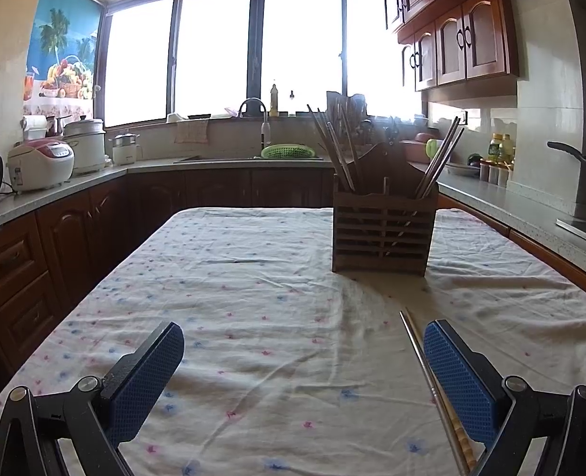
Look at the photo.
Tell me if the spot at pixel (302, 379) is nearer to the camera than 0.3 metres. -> Yes
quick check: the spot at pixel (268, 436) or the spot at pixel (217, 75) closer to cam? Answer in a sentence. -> Looking at the spot at pixel (268, 436) and the spot at pixel (217, 75), the camera sits closer to the spot at pixel (268, 436).
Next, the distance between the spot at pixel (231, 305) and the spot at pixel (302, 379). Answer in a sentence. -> The spot at pixel (302, 379) lies at a distance from the spot at pixel (231, 305) of about 0.138 metres.
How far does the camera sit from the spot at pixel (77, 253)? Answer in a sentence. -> In this image, the depth of the spot at pixel (77, 253) is roughly 1.000 metres.
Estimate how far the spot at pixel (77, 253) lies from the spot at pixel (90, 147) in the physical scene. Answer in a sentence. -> The segment joining the spot at pixel (90, 147) and the spot at pixel (77, 253) has a length of 0.643 metres.
